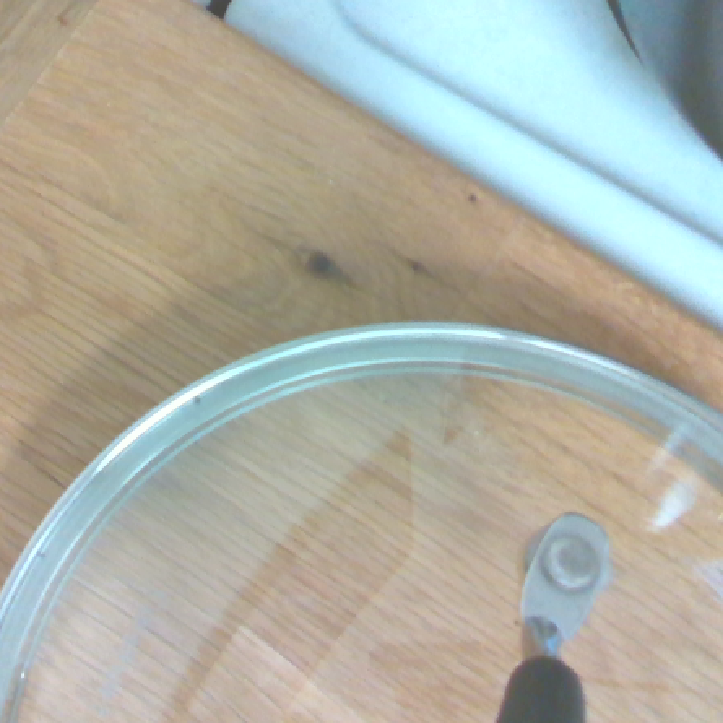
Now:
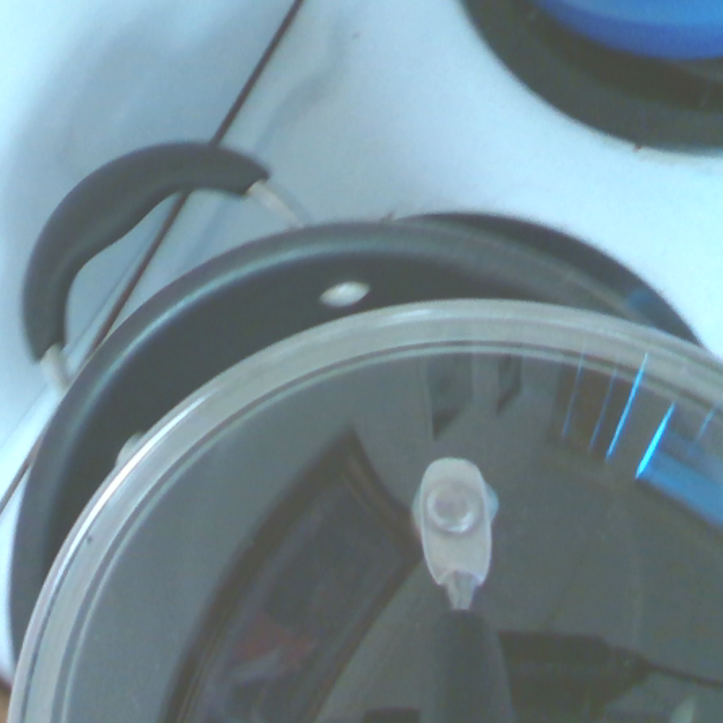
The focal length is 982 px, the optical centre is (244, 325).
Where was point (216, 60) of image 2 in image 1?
out of view
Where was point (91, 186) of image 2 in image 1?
out of view
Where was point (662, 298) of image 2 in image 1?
out of view
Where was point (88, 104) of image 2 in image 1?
out of view
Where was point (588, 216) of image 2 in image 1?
out of view
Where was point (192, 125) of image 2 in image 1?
out of view
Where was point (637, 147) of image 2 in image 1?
out of view
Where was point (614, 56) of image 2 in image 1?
out of view
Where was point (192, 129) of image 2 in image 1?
out of view
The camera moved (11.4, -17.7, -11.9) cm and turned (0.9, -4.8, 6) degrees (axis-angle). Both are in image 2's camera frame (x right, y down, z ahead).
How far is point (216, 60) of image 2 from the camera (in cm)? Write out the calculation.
Same point in image 1: out of view, so can't triangulate
Depth: about 33.3 cm
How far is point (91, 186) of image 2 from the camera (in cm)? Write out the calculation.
Same point in image 1: out of view, so can't triangulate
Depth: about 24.4 cm
